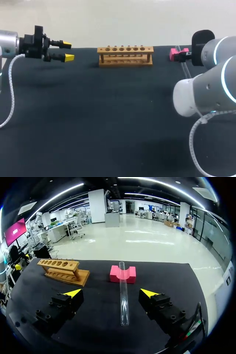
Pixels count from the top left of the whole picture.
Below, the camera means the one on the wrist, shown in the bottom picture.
<question>Estimate depth: the pink holder at [130, 277].</question>
<answer>0.23 meters.</answer>
<question>Give an estimate of the distance between the pink holder at [130, 277] and the spot at pixel [86, 246].</question>
<answer>2.20 meters.</answer>
<question>In this picture, how far from the camera is the spot at pixel [156, 209]?</question>
<answer>4.76 meters.</answer>
<question>How far off is the spot at pixel [179, 261] from whoever took this picture?</question>
<answer>1.47 meters.</answer>
<question>Please identify which of the spot at pixel [115, 220] and the spot at pixel [131, 235] is nearest the camera.</question>
<answer>The spot at pixel [131, 235].</answer>
